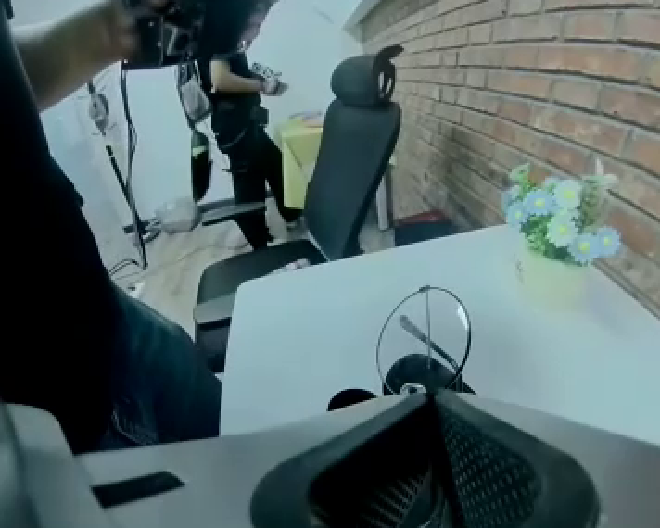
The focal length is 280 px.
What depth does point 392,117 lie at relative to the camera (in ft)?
1.950

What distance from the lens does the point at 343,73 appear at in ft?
2.551

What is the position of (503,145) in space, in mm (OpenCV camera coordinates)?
(401, -298, 554)

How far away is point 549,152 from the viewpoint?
0.405 metres

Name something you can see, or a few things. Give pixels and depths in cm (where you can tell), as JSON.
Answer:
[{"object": "case", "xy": [408, 378]}, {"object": "black office chair", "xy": [351, 163], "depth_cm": 76.4}]

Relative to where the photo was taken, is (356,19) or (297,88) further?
(297,88)

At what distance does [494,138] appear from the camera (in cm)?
58.5

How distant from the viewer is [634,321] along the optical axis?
0.238m

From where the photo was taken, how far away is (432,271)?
427 mm

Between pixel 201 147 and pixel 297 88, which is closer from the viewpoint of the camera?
pixel 201 147

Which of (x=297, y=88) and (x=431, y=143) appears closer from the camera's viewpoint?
(x=431, y=143)

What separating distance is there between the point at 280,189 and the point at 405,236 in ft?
3.276

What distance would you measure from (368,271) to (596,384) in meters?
0.366

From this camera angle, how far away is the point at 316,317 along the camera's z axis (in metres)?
0.403

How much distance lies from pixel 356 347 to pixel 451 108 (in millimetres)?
826

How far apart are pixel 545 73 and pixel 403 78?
96.7cm

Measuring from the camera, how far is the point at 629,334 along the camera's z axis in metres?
0.229

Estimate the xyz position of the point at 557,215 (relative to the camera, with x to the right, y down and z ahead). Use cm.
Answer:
(23.5, -5.3, 22.7)
